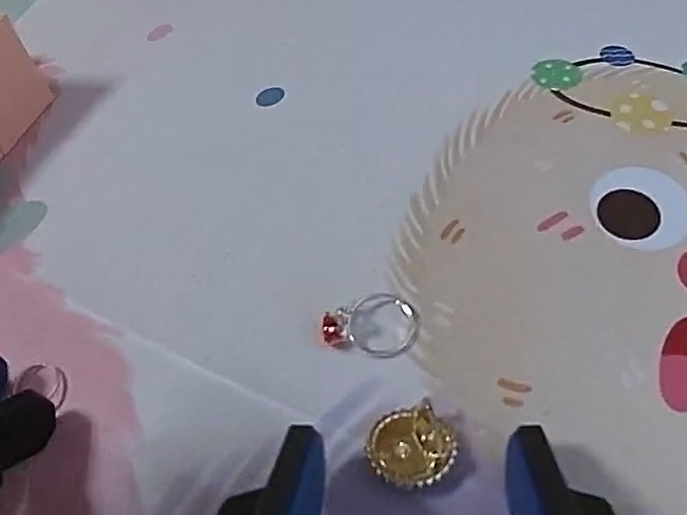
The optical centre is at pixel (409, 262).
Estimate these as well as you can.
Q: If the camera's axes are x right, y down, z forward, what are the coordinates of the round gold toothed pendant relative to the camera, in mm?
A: (-1, 36, 133)
